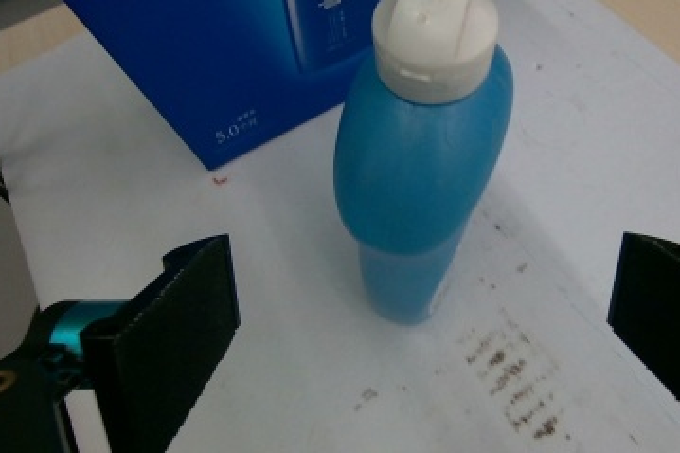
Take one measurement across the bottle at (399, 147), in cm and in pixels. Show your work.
Real size: about 4.9 cm
Edges: (339, 129), (489, 174)
Apparent size = sqrt((489 - 339)^2 + (174 - 129)^2) = 157 px
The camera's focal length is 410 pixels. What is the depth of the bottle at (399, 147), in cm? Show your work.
Distance from the camera = focal length * real size / apparent size = 410 * 4.9 / 157 = 12.8 cm
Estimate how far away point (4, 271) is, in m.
0.348
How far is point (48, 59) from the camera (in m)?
0.370
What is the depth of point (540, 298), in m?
0.260
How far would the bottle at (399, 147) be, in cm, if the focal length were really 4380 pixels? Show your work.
Distance from the camera = focal length * real size / apparent size = 4380 * 4.9 / 157 = 136.7 cm
